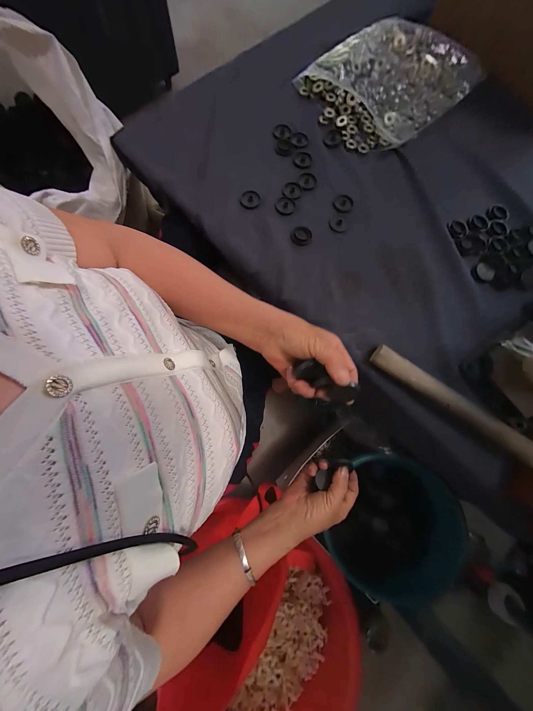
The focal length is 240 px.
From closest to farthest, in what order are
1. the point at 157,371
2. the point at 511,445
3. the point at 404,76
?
the point at 157,371, the point at 511,445, the point at 404,76

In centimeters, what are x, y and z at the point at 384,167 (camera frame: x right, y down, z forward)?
(22.7, -36.0, 46.5)

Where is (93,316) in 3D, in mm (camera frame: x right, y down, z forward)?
(-129, -29, 181)

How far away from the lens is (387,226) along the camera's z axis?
0.406 metres

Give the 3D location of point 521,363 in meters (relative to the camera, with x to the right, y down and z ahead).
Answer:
(0.352, 0.011, 0.334)

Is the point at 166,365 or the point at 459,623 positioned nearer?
the point at 166,365

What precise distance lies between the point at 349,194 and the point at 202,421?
45.7 centimetres

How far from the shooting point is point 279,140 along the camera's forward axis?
0.460 meters

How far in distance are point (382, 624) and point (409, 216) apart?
0.834 meters

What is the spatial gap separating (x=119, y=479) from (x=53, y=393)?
0.061 m

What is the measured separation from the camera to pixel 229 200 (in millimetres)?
413

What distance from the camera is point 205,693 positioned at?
346mm

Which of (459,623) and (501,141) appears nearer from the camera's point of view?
(501,141)

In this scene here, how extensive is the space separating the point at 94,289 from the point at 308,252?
313 millimetres

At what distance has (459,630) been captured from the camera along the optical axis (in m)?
0.645

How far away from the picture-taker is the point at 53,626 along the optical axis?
0.110 m

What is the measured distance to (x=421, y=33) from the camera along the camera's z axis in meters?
0.494

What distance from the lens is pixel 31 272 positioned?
0.159 m

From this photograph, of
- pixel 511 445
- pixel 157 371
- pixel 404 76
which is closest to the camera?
pixel 157 371

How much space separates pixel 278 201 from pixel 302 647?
3.358 ft

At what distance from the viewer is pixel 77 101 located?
1.287ft

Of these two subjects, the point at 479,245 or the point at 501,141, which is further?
the point at 501,141

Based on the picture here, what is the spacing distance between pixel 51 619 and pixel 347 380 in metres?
0.239
